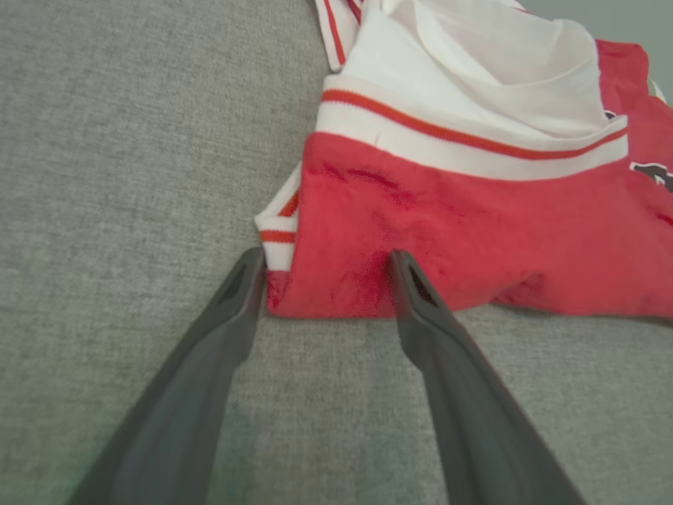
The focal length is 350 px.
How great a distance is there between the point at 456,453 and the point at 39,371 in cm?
8.6

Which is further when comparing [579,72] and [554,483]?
[579,72]

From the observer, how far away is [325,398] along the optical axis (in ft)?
0.30

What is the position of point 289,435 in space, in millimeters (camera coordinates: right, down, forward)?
(-11, 45, 84)

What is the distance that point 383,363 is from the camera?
0.329ft

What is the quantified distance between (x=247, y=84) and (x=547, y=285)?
0.409 feet

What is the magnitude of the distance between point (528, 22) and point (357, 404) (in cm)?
17.8

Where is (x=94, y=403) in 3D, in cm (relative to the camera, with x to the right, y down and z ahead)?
(-5.2, 3.3, 7.1)

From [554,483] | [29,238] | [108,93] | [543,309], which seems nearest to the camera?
[554,483]

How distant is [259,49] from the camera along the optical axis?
0.417 ft

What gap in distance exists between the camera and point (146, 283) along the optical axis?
8.3cm

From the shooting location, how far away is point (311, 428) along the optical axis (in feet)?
0.28

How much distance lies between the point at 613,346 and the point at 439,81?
0.13 meters

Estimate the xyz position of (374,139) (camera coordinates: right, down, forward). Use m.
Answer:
(0.012, -0.036, 0.107)

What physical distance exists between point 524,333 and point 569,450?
0.04 metres

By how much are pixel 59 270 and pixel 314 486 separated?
0.263ft

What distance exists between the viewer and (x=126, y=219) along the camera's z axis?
86mm

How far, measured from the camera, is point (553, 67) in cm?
15.3

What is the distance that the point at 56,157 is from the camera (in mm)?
84

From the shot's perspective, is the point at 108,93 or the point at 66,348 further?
the point at 108,93

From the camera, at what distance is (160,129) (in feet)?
0.32

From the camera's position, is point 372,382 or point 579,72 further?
point 579,72

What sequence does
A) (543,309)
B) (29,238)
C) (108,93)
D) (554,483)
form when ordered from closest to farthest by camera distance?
1. (554,483)
2. (29,238)
3. (108,93)
4. (543,309)
